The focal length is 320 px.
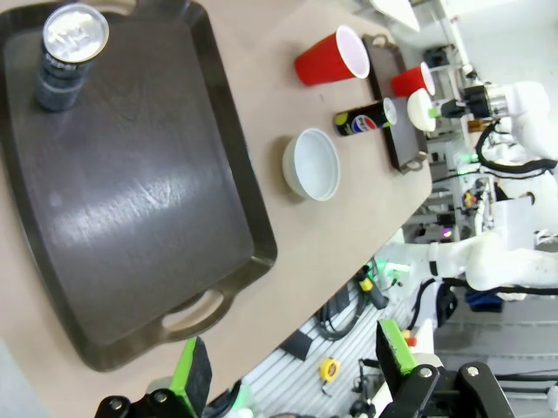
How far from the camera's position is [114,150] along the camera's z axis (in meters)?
0.31

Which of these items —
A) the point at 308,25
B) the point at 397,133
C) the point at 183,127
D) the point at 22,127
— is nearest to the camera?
the point at 22,127

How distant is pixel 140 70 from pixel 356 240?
19.55 inches

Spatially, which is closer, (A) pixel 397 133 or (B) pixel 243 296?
(B) pixel 243 296

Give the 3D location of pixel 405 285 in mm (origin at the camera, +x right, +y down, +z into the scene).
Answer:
(444, 231, 973)

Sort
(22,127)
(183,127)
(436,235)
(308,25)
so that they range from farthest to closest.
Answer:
(436,235), (308,25), (183,127), (22,127)

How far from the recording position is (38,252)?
0.795ft

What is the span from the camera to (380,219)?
2.307 feet

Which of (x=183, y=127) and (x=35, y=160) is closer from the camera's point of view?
(x=35, y=160)

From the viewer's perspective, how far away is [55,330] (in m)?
0.25

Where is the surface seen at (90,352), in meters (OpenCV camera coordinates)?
(-0.190, 0.143, 0.271)

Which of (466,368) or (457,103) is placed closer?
(466,368)

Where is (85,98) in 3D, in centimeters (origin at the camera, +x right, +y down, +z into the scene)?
(-20.0, -12.5, 28.2)

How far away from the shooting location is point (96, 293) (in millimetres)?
286

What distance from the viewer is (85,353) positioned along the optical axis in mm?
262

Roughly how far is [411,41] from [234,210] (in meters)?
3.42

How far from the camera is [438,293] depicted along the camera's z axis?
2.23 meters

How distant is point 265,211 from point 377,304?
0.64m

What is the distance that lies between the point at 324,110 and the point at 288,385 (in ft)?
2.03

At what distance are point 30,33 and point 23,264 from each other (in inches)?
9.51

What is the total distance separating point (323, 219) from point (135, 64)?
39.9 centimetres

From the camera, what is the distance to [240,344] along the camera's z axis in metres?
0.43

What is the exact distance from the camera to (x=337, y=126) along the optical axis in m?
0.59
